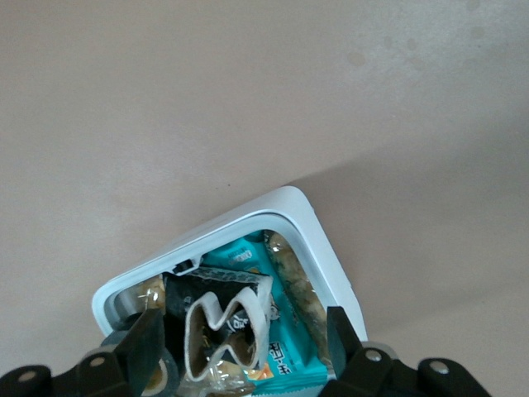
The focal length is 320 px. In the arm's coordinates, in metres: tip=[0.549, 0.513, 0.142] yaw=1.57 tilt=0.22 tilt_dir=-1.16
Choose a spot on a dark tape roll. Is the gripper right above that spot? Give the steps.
Dark tape roll: pixel (171, 375)
Going straight down, the gripper lands at: (252, 302)
Gap right in the image ~ -0.051 m
Gap up in the image ~ -0.054 m
Image right, in the arm's axes = (cos(yaw), sin(yaw)) = (cos(1.57), sin(1.57)) = (0.001, 1.000)
Image up, in the arm's axes = (-sin(yaw), cos(yaw)) = (-1.000, 0.001)
Move = gap right * image right + gap up * image up = -0.051 * (0.001, 1.000) + (-0.054) * (-1.000, 0.001) = (0.054, -0.051) m
Goal = tip + move = (0.549, 0.513) + (0.054, -0.051) = (0.603, 0.462) m
Length of the move = sqrt(0.054**2 + (-0.051)**2) = 0.074 m
Lined up (within 0.02 m)? 0.074 >= 0.02, so no
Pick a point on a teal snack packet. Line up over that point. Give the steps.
Teal snack packet: pixel (289, 356)
Going straight down, the gripper lands at: (252, 302)
Gap right in the image ~ 0.020 m
Gap up in the image ~ -0.042 m
Image right, in the arm's axes = (cos(yaw), sin(yaw)) = (cos(1.57), sin(1.57)) = (0.001, 1.000)
Image up, in the arm's axes = (-sin(yaw), cos(yaw)) = (-1.000, 0.001)
Move = gap right * image right + gap up * image up = 0.020 * (0.001, 1.000) + (-0.042) * (-1.000, 0.001) = (0.042, 0.020) m
Goal = tip + move = (0.549, 0.513) + (0.042, 0.020) = (0.591, 0.533) m
Length of the move = sqrt(0.042**2 + 0.020**2) = 0.047 m
Lined up before the move (within 0.02 m)? 0.047 >= 0.02, so no
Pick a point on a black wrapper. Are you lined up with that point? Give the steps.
Black wrapper: pixel (199, 293)
Going straight down, the gripper lands at: (252, 302)
Gap right in the image ~ -0.037 m
Gap up in the image ~ -0.005 m, after correcting for the viewing angle (in raw pixels, the point is above the landing spot)
Image right, in the arm's axes = (cos(yaw), sin(yaw)) = (cos(1.57), sin(1.57)) = (0.001, 1.000)
Image up, in the arm's axes = (-sin(yaw), cos(yaw)) = (-1.000, 0.001)
Move = gap right * image right + gap up * image up = -0.037 * (0.001, 1.000) + (-0.005) * (-1.000, 0.001) = (0.005, -0.037) m
Goal = tip + move = (0.549, 0.513) + (0.005, -0.037) = (0.554, 0.476) m
Length of the move = sqrt(0.005**2 + (-0.037)**2) = 0.037 m
Lined up (within 0.02 m)? 0.037 >= 0.02, so no
